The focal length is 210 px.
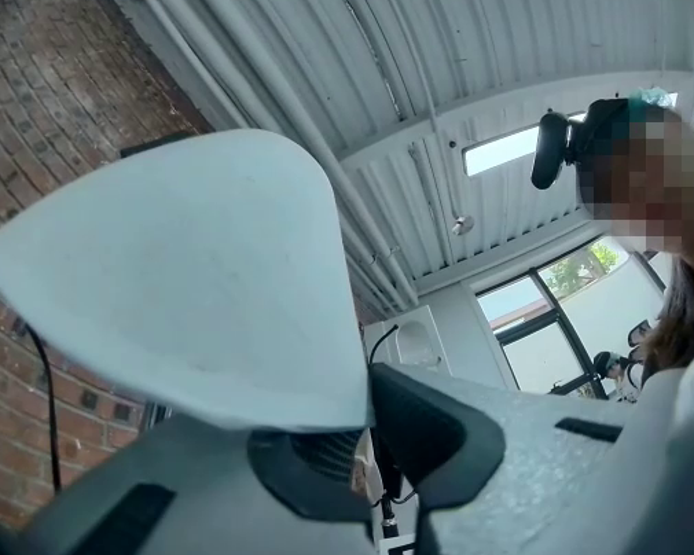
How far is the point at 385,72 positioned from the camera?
0.950 m

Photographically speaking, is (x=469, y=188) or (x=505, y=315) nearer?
(x=469, y=188)

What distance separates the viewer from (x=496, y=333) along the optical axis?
2131 mm

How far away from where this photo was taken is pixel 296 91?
3.353 ft

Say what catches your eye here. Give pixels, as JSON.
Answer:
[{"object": "white shade", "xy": [186, 272]}]

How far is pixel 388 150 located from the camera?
1.202 metres

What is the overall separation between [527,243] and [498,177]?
44.12 inches

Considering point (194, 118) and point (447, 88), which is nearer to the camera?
point (194, 118)

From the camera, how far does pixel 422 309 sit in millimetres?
1173

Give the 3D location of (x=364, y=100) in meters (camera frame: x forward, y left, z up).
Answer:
(1.101, -0.098, 1.166)

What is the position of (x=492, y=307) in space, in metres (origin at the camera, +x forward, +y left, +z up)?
(2.318, -1.865, -0.411)

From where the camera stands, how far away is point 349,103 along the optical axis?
1.111 m

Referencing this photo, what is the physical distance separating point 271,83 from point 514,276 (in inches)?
125.20

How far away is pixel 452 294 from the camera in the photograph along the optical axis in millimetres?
2377

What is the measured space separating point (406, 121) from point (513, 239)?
2114mm

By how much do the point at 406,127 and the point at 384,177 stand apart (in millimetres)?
491

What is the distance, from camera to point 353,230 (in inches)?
60.06

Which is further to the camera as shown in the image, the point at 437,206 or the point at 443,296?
the point at 443,296
